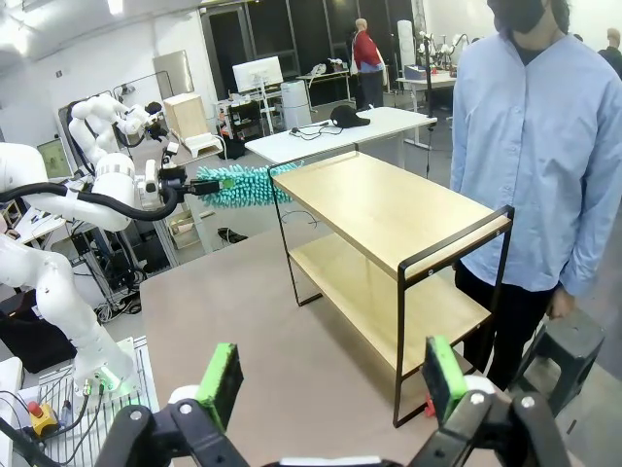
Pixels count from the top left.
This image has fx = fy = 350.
<question>What's the depth to the shelf located at (389, 214)? Roughly is fine. Use a full sentence.</question>
<answer>From the lens, the shelf located at (389, 214) is about 19 inches away.</answer>
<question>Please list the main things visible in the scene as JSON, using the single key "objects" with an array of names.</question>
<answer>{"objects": ["two-tier wooden shelf with black metal frame", "white robot arm", "teal duster", "white table", "black cap", "computer monitor", "grey stool", "person in a light blue shirt", "person in a red top", "gripper jaws with green pads"]}</answer>
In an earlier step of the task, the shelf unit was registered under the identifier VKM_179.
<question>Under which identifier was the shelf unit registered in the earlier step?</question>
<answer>The shelf unit was registered under the identifier VKM_179.</answer>
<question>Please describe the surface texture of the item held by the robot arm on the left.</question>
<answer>It has a shaggy, fluffy texture made up of many small soft strands.</answer>
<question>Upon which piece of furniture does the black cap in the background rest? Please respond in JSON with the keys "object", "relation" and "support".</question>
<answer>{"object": "black cap", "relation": "on", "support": "white table"}</answer>
